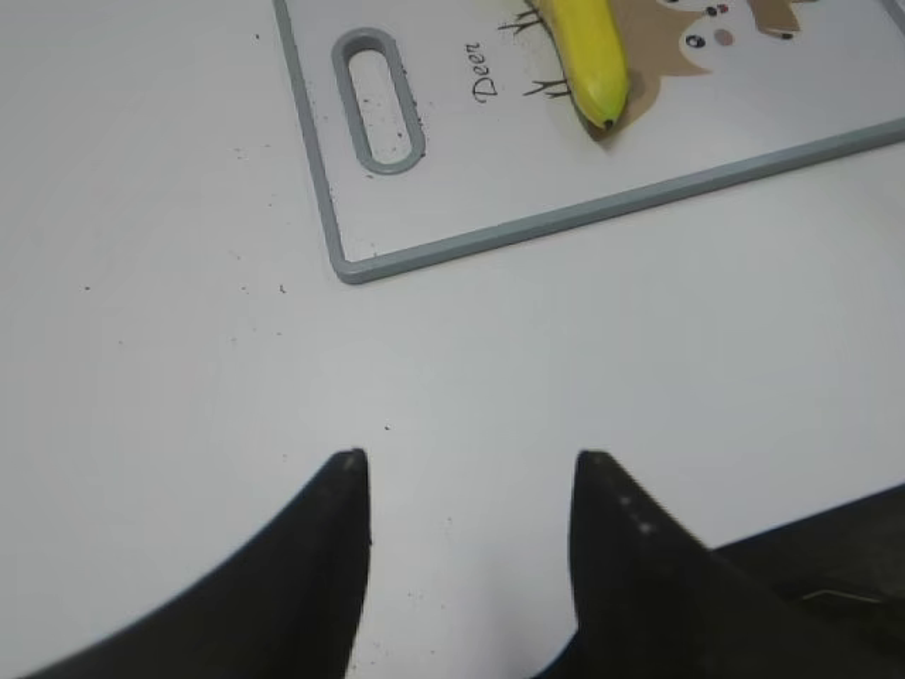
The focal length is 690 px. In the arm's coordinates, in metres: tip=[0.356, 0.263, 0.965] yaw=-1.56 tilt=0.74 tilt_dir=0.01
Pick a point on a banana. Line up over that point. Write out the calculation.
Banana: pixel (583, 24)
Going straight down, the gripper lands at: (464, 564)
Error right in the picture ≈ 0.064 m
Error up in the picture ≈ 0.280 m
Picture right, in the arm's axes = (cos(yaw), sin(yaw)) = (cos(-1.56), sin(-1.56)) = (0.011, -1.000)
Picture up, in the arm's axes = (-sin(yaw), cos(yaw)) = (1.000, 0.011)
Move = error right · picture right + error up · picture up = 0.064 · (0.011, -1.000) + 0.280 · (1.000, 0.011) = (0.281, -0.061) m
New position = tip + move = (0.356, 0.263) + (0.281, -0.061) = (0.637, 0.202) m
Length of the move = √(0.281² + (-0.061)²) = 0.288 m
Already lined up (within 0.02 m)? 0.288 ≥ 0.02, so no
